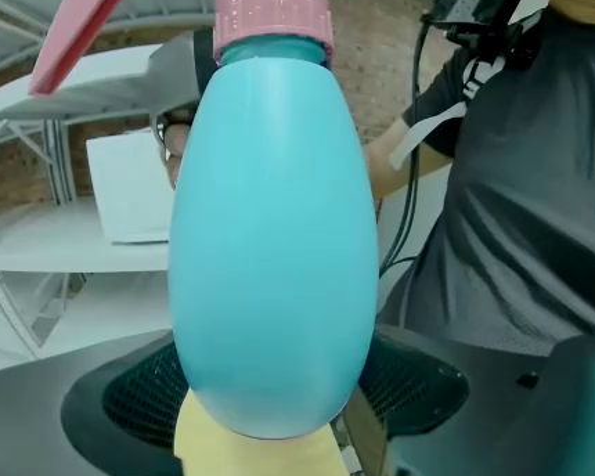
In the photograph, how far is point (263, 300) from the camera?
0.046 meters

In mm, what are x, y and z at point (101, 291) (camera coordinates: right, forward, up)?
(-931, 743, -279)

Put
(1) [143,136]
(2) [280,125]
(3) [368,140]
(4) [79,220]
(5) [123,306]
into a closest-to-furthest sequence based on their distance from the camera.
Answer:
(2) [280,125] → (1) [143,136] → (4) [79,220] → (5) [123,306] → (3) [368,140]

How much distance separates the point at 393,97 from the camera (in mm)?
1087

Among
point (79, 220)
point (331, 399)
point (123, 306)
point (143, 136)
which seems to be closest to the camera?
point (331, 399)

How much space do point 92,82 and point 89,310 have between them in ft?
2.994

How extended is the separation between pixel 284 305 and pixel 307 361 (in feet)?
0.065

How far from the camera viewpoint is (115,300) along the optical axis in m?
0.722

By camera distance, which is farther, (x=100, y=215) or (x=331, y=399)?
(x=100, y=215)

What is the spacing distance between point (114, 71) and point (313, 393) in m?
0.508

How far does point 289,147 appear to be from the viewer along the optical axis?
4.2 centimetres

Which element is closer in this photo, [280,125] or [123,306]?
[280,125]

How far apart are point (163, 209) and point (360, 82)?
1202 millimetres

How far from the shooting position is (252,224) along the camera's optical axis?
0.043 metres

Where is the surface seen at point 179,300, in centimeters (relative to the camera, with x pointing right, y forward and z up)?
(-3.4, 5.4, -1.9)

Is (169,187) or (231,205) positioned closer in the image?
(231,205)

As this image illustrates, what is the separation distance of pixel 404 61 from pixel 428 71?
0.637 feet

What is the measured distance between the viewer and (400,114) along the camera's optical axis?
1144 millimetres

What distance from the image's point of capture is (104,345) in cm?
4.6

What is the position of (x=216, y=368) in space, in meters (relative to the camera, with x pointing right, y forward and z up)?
(-0.023, 0.054, -0.039)

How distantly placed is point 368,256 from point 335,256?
13mm

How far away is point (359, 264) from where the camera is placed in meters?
0.053

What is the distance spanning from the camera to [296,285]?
0.152ft
